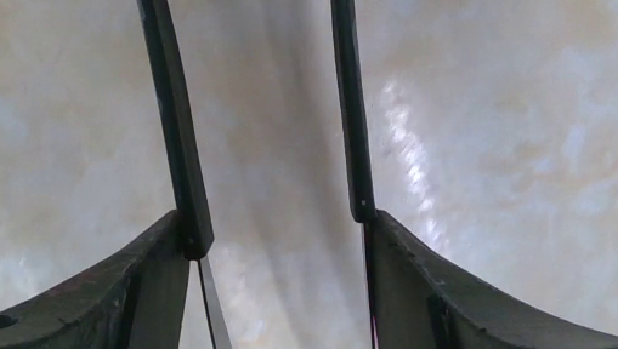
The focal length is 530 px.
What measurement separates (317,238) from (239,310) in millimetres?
41

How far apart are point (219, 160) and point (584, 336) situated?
14.0 centimetres

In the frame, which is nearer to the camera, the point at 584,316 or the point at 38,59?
the point at 38,59

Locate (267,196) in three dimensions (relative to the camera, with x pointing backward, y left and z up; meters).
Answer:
(-0.193, 0.015, -0.008)

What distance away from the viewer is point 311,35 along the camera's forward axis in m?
0.183

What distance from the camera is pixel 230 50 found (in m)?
0.183

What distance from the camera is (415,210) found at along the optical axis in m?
0.195

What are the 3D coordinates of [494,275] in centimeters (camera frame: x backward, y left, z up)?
(-20.1, -7.0, -3.8)

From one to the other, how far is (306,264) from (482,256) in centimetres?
6.6

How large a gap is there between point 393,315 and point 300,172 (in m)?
0.086

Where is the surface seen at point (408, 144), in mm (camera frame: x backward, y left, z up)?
(-191, -36, 11)

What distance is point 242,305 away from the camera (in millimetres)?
201

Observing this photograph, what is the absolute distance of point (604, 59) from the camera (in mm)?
187

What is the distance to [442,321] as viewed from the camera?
0.268ft

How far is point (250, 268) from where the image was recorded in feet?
0.649

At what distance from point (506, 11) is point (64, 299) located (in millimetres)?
166

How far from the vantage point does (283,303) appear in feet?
0.659

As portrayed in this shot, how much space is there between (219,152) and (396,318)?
100 millimetres

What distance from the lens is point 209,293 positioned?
19.9 centimetres
